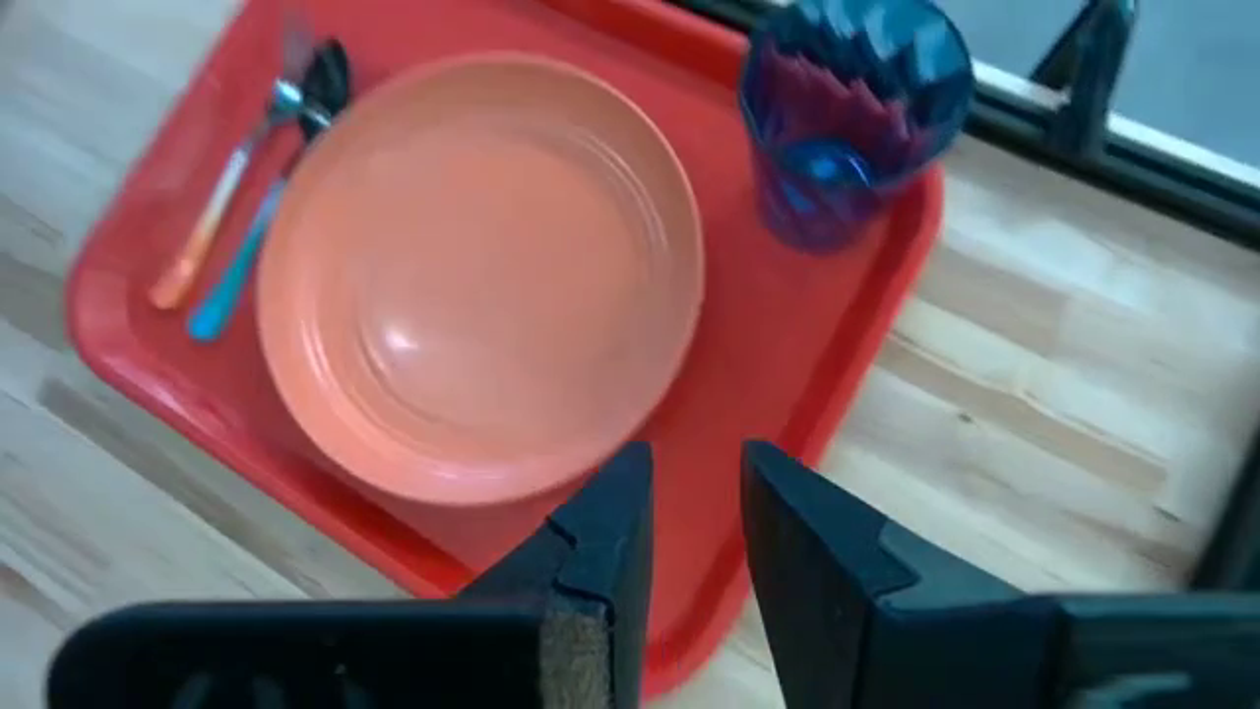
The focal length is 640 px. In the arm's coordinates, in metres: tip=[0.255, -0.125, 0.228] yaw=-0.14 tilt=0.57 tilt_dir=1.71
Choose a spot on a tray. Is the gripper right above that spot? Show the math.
Tray: at (798, 308)
Where the gripper would land: (739, 473)
Offset right in the image ~ 0.034 m
Offset up in the image ~ 0.090 m
Image right, in the arm's axes = (cos(yaw), sin(yaw)) = (cos(-0.14), sin(-0.14)) = (0.990, -0.140)
Image up, in the arm's axes = (-sin(yaw), cos(yaw)) = (0.140, 0.990)
Move = offset right * image right + offset up * image up = 0.034 * (0.990, -0.140) + 0.090 * (0.140, 0.990) = (0.046, 0.084) m
Goal = tip + move = (0.255, -0.125) + (0.046, 0.084) = (0.301, -0.041) m
Distance to move = sqrt(0.046**2 + 0.084**2) = 0.096 m
Lined up (within 0.02 m)? 0.096 >= 0.02, so no
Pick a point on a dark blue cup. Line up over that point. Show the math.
Dark blue cup: at (855, 79)
Where the gripper would land: (739, 473)
Offset right in the image ~ 0.059 m
Offset up in the image ~ 0.177 m
Image right, in the arm's axes = (cos(yaw), sin(yaw)) = (cos(-0.14), sin(-0.14)) = (0.990, -0.140)
Image up, in the arm's axes = (-sin(yaw), cos(yaw)) = (0.140, 0.990)
Move = offset right * image right + offset up * image up = 0.059 * (0.990, -0.140) + 0.177 * (0.140, 0.990) = (0.083, 0.167) m
Goal = tip + move = (0.255, -0.125) + (0.083, 0.167) = (0.338, 0.042) m
Distance to move = sqrt(0.083**2 + 0.167**2) = 0.186 m
Lined up already (within 0.02 m)? 0.186 >= 0.02, so no
